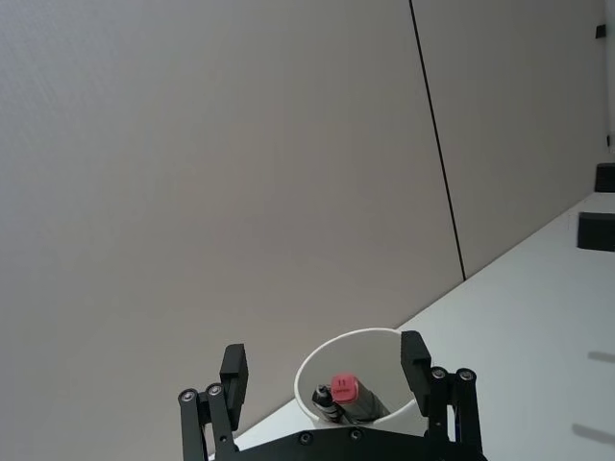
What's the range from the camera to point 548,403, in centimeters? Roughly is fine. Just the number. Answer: 31
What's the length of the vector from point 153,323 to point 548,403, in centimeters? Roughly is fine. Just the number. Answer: 34
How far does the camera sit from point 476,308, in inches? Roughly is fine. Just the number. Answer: 18
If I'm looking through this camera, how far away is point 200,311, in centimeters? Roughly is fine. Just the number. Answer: 34
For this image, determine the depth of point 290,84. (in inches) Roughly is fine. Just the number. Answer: 14
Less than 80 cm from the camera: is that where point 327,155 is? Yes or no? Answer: yes
